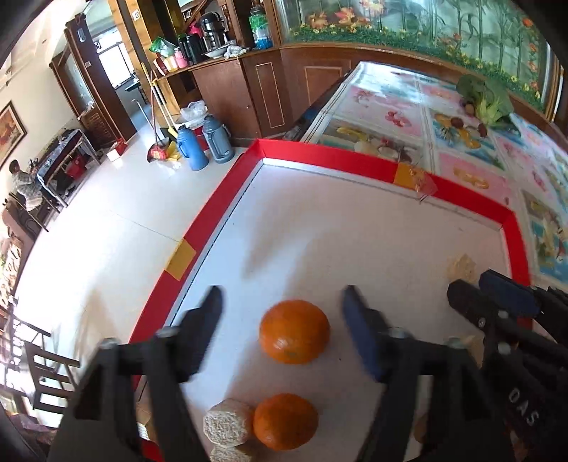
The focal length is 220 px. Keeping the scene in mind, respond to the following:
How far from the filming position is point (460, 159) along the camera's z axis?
0.636 feet

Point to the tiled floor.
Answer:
[89, 231]

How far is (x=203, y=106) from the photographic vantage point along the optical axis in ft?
4.665

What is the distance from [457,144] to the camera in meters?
0.211

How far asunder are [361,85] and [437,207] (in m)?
0.302

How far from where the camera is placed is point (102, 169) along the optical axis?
7.143ft

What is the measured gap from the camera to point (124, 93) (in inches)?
107.16

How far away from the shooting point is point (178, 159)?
1.730 metres

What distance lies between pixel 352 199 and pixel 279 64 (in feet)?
4.383

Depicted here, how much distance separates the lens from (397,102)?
28.3 centimetres

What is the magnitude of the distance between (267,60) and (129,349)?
144.2cm

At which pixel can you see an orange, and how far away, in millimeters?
(294, 331), 92 millimeters

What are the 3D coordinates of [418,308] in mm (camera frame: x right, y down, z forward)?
(89, 48, 115)

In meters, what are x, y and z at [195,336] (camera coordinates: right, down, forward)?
(-0.033, 0.039, 0.073)

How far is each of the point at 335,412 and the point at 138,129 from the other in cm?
388.9

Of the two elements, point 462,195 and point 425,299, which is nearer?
point 425,299

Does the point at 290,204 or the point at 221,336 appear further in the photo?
the point at 290,204

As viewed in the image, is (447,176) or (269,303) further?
(447,176)

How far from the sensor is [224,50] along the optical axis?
936mm
